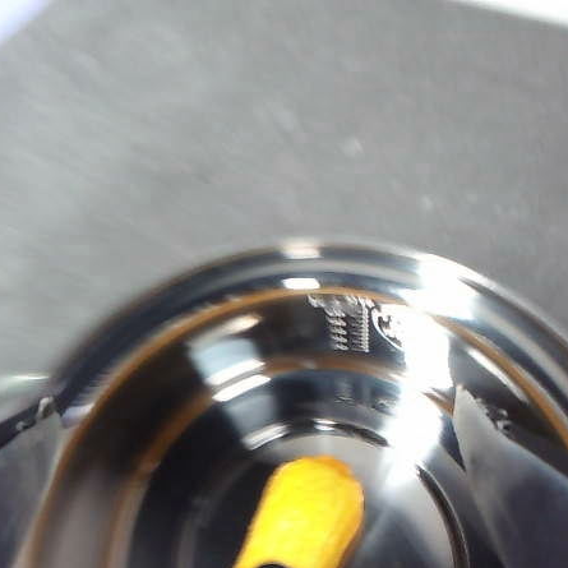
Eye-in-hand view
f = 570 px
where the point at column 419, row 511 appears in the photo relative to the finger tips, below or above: below
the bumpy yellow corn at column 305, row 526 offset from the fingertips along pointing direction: 7.2 cm
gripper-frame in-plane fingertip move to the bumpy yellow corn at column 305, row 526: right 1.8 cm and down 9.8 cm
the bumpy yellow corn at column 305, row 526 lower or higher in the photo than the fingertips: lower
